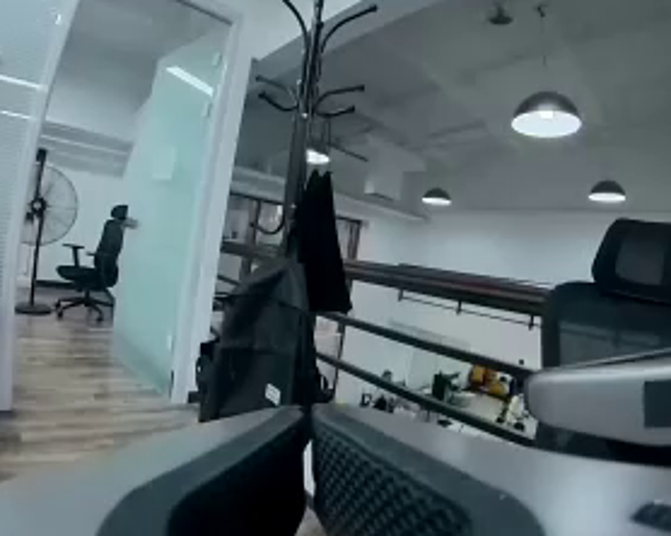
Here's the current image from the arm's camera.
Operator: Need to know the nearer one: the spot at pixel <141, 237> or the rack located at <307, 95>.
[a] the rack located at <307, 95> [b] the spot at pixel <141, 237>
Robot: a
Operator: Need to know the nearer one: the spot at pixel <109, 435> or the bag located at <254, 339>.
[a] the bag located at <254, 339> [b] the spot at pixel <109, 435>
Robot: a
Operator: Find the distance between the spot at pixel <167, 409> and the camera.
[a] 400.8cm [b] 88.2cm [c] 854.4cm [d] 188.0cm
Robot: d
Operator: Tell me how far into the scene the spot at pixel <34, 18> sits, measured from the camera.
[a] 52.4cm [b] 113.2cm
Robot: b
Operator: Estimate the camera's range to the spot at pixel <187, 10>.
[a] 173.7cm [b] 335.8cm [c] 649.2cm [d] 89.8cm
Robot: a
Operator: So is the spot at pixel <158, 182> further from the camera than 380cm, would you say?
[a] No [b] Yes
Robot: a
